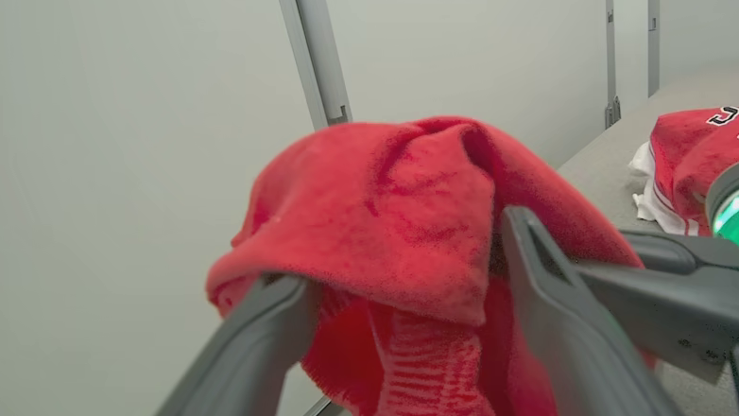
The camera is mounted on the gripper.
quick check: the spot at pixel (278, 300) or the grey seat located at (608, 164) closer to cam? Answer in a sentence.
Checking the spot at pixel (278, 300) against the grey seat located at (608, 164), the one with less depth is the spot at pixel (278, 300).
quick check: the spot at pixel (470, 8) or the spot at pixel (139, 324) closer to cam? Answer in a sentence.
Checking the spot at pixel (470, 8) against the spot at pixel (139, 324), the one with less depth is the spot at pixel (139, 324).
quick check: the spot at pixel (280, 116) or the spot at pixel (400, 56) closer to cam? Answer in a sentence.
Checking the spot at pixel (280, 116) against the spot at pixel (400, 56), the one with less depth is the spot at pixel (280, 116).
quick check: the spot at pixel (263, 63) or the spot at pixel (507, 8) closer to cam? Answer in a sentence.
Checking the spot at pixel (263, 63) against the spot at pixel (507, 8), the one with less depth is the spot at pixel (263, 63).
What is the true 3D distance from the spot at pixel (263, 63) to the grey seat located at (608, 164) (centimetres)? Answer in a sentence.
The distance from the spot at pixel (263, 63) to the grey seat located at (608, 164) is 50.0 cm.
